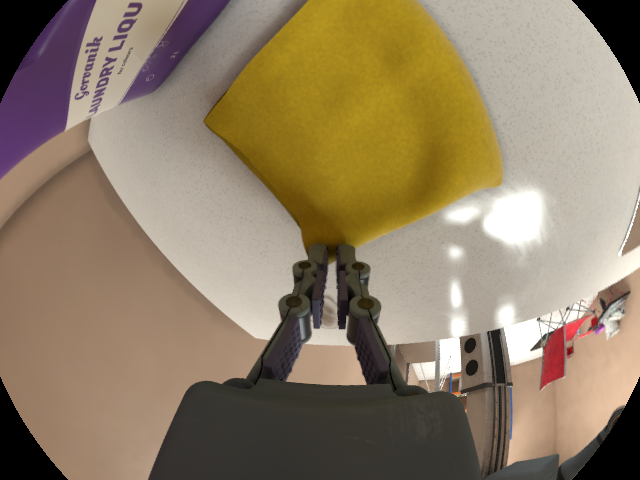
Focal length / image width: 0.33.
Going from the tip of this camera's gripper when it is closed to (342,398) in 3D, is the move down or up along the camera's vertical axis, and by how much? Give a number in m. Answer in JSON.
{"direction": "down", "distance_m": 0.020}

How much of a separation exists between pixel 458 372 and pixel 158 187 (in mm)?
4543

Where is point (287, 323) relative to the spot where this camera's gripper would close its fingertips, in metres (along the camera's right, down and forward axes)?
(-0.021, 0.014, -0.057)

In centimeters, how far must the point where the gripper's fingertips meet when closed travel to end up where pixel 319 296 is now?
4.2

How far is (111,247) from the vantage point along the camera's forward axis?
0.891 feet

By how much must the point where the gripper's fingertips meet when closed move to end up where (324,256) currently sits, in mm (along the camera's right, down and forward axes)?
(-5, -10, -5)

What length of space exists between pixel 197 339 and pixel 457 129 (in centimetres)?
56.5

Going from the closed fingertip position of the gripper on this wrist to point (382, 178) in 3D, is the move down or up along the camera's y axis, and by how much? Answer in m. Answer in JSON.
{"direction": "up", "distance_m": 0.060}

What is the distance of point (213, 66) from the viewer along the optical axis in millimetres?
112

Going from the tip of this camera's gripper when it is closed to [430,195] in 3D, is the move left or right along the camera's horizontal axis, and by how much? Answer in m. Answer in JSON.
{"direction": "right", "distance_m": 0.061}

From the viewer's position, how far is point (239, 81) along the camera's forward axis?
0.100m

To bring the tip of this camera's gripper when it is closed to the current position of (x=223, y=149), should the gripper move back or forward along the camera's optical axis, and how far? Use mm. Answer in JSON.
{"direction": "forward", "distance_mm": 25}

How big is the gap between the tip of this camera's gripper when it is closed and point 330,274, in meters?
0.099

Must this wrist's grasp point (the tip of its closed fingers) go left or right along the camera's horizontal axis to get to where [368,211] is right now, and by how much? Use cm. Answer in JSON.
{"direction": "right", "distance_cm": 2.6}

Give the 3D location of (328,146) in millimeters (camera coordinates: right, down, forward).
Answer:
(5, -59, 123)

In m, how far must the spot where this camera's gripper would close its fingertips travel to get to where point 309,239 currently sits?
0.031

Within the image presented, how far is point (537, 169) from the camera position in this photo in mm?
95

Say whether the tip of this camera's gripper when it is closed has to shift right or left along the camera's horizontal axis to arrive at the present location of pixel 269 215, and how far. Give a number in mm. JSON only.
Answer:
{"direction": "left", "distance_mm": 57}

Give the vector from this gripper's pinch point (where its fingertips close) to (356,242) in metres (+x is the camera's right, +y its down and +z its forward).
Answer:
(0.019, -0.018, 0.013)

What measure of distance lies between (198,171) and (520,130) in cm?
28.9
